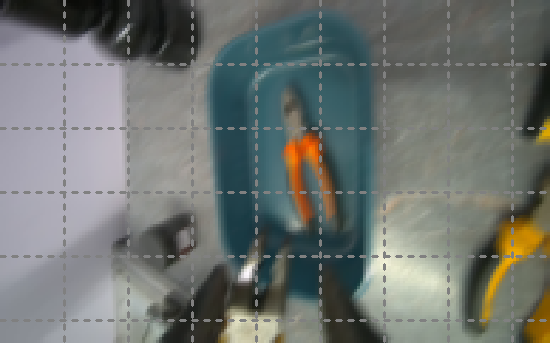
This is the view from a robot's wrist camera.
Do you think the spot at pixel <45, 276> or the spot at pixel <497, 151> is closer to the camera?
The spot at pixel <497, 151>, I think.

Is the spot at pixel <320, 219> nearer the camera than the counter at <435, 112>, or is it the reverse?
That's the counter at <435, 112>.

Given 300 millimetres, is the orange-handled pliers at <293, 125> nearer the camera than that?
yes

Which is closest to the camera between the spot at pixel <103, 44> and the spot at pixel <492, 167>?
I'd say the spot at pixel <492, 167>.

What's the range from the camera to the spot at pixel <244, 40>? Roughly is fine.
It's about 200 millimetres away.

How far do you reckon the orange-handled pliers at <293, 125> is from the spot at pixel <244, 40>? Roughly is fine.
Looks like 95 millimetres.

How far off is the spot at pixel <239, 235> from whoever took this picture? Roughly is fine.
Roughly 263 millimetres.

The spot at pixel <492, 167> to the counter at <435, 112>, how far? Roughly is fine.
I'd say 62 millimetres.

